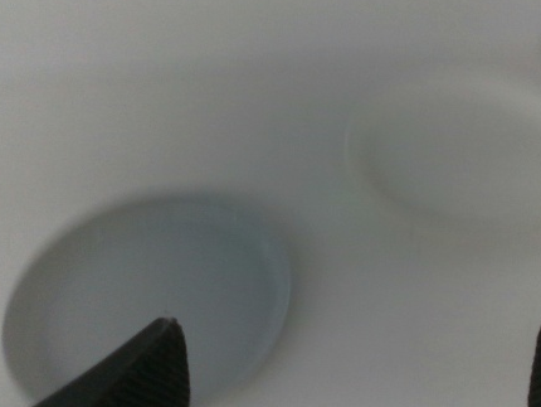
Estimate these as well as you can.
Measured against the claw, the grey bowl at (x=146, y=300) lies left.
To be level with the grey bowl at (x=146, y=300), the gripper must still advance 0.25 m.
